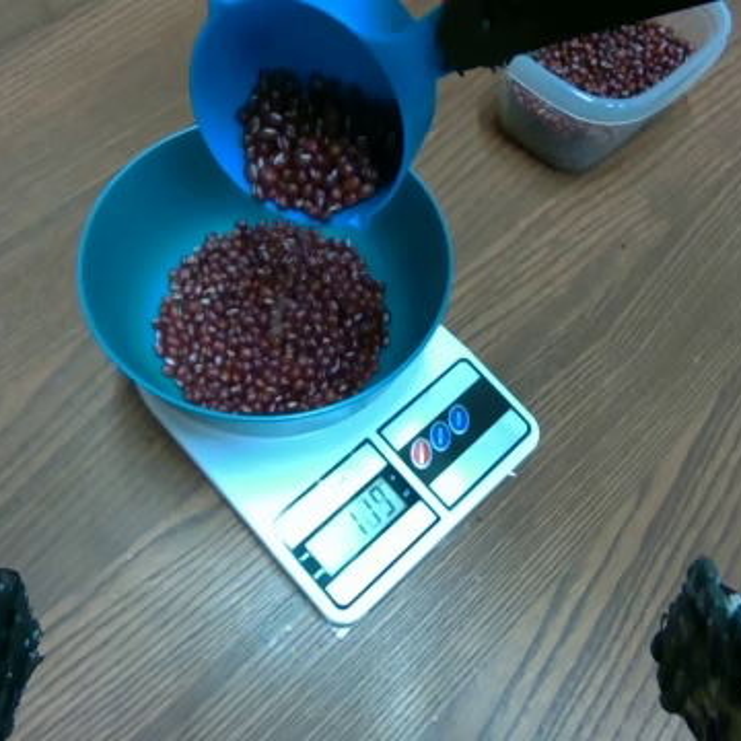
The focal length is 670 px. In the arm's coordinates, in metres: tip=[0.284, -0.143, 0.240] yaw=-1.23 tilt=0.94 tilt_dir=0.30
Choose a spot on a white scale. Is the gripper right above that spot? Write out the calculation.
White scale: pixel (350, 492)
Where the gripper would land: (330, 690)
Error right in the picture ≈ 0.007 m
Error up in the picture ≈ 0.090 m
Picture right, in the arm's axes = (cos(yaw), sin(yaw)) = (cos(-1.23), sin(-1.23)) = (0.334, -0.942)
Picture up, in the arm's axes = (-sin(yaw), cos(yaw)) = (0.942, 0.334)
Move = error right × picture right + error up × picture up = 0.007 × (0.334, -0.942) + 0.090 × (0.942, 0.334) = (0.087, 0.023) m
Target = tip + move = (0.284, -0.143) + (0.087, 0.023) = (0.371, -0.120) m
Distance to move = √(0.087² + 0.023²) = 0.090 m
Lined up (within 0.02 m)? 0.090 ≥ 0.02, so no
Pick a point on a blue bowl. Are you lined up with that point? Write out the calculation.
Blue bowl: pixel (173, 202)
Where the gripper would land: (330, 690)
Error right in the picture ≈ -0.089 m
Error up in the picture ≈ 0.225 m
Picture right, in the arm's axes = (cos(yaw), sin(yaw)) = (cos(-1.23), sin(-1.23)) = (0.334, -0.942)
Picture up, in the arm's axes = (-sin(yaw), cos(yaw)) = (0.942, 0.334)
Move = error right × picture right + error up × picture up = -0.089 × (0.334, -0.942) + 0.225 × (0.942, 0.334) = (0.182, 0.159) m
Target = tip + move = (0.284, -0.143) + (0.182, 0.159) = (0.466, 0.016) m
Distance to move = √(0.182² + 0.159²) = 0.242 m
Lined up (within 0.02 m)? 0.242 ≥ 0.02, so no
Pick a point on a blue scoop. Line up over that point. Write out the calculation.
Blue scoop: pixel (355, 42)
Where the gripper would land: (330, 690)
Error right in the picture ≈ 0.000 m
Error up in the picture ≈ 0.182 m
Picture right, in the arm's axes = (cos(yaw), sin(yaw)) = (cos(-1.23), sin(-1.23)) = (0.334, -0.942)
Picture up, in the arm's axes = (-sin(yaw), cos(yaw)) = (0.942, 0.334)
Move = error right × picture right + error up × picture up = 0.000 × (0.334, -0.942) + 0.182 × (0.942, 0.334) = (0.171, 0.061) m
Target = tip + move = (0.284, -0.143) + (0.171, 0.061) = (0.455, -0.082) m
Distance to move = √(0.171² + 0.061²) = 0.182 m
Lined up to begin with (within 0.02 m)? 0.182 ≥ 0.02, so no
